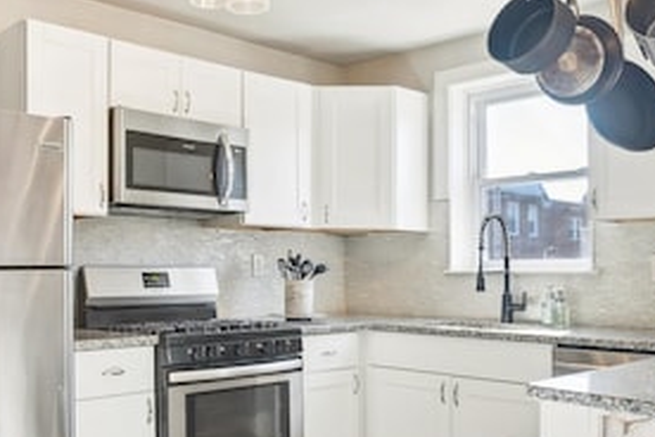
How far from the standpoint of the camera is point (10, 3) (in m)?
3.23

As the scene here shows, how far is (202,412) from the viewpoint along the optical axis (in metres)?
3.07

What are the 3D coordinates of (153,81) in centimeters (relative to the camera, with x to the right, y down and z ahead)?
(-77, -59, 341)

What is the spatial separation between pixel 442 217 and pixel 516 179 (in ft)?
1.36

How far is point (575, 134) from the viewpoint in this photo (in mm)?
4075

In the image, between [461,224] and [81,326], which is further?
[461,224]

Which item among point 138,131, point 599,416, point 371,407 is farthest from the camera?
point 371,407

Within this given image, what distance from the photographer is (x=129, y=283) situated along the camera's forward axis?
346 centimetres

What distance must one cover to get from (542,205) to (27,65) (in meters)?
2.55

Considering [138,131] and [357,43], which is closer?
[138,131]

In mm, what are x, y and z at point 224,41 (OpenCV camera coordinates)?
(-553, -914, 4176)

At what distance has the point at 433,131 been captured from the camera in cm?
447

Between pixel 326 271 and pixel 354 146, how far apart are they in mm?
765

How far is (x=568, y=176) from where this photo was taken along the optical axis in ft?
13.4

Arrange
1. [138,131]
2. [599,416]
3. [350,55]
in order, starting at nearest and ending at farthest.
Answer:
[599,416]
[138,131]
[350,55]

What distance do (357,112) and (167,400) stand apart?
1954mm

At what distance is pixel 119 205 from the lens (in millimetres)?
3247

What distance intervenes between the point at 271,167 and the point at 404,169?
76 cm

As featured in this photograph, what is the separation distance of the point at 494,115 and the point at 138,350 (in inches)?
94.5

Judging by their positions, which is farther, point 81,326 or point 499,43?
point 81,326

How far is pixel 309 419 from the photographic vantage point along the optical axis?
3.60 meters

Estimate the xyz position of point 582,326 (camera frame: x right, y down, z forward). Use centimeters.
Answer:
(115, 51, 384)

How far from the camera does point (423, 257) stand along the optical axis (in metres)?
4.44
